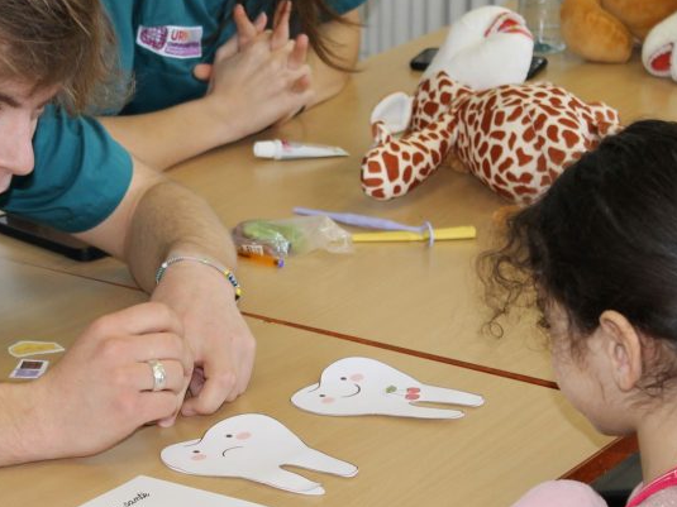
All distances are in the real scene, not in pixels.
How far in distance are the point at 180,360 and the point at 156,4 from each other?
36.8 inches

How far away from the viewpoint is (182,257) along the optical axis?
1.60 metres

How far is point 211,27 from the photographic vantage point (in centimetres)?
229

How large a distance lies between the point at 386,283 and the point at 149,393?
44 centimetres

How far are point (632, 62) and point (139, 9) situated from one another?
0.87m

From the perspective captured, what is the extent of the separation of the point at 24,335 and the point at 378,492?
52cm

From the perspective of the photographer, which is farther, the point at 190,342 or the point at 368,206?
the point at 368,206

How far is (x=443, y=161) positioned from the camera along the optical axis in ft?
6.80

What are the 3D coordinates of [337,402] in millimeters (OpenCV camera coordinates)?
(-1, 144, 1428)

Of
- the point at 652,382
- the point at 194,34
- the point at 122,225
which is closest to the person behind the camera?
the point at 652,382

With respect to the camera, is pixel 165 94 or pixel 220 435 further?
pixel 165 94

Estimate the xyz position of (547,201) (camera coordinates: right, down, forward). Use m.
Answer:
(0.16, -0.04, 1.16)

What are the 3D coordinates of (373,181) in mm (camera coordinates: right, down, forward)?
(45, -93, 1927)

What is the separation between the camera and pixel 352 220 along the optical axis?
189cm

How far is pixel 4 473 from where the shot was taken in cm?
129

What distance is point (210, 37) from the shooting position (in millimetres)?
2291

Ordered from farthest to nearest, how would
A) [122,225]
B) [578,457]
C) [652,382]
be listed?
[122,225] → [578,457] → [652,382]

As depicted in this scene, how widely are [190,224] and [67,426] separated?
0.44m

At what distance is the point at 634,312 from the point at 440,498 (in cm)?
27

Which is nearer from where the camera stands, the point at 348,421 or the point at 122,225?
the point at 348,421

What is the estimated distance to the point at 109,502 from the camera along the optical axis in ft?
4.06

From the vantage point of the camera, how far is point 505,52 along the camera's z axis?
7.37 ft

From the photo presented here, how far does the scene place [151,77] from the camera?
2240 mm
